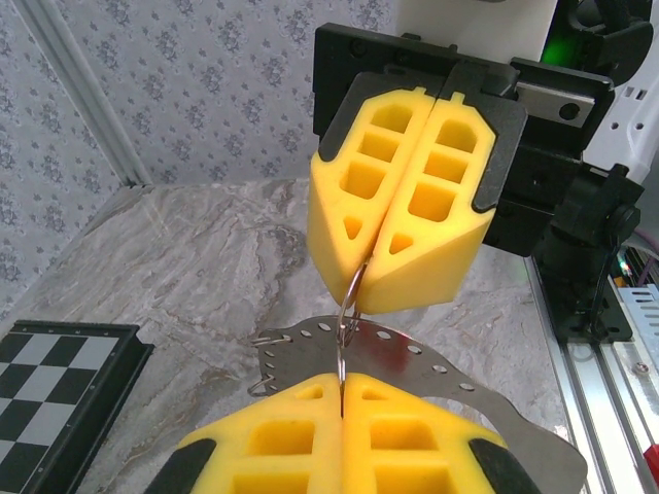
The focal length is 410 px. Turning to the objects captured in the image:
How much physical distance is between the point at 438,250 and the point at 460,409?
329 millimetres

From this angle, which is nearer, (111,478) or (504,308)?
(111,478)

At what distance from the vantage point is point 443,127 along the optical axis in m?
0.12

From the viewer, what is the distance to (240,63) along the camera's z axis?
2.259 ft

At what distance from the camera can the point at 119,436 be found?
412 millimetres

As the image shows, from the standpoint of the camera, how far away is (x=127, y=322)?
1.741 feet

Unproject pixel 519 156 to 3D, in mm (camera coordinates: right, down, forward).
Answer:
(66, -32, 143)

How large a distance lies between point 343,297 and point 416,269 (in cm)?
2.0

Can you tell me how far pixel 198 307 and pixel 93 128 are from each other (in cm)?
49.2

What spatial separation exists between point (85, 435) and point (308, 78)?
1.951 ft

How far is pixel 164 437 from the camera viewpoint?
0.40 m

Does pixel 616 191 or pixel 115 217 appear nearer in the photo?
pixel 616 191

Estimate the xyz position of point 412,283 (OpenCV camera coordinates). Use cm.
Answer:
(2.0, 0.9, 10.3)

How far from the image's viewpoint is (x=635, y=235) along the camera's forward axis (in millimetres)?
499

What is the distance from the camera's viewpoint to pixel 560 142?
0.14 meters

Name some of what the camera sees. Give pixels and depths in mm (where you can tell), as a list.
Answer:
- flat grey perforated metal plate [451, 382]: 115 mm
- keyring [351, 296]

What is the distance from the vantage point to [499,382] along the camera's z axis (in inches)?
15.46

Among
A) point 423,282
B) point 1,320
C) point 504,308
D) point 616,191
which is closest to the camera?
point 423,282
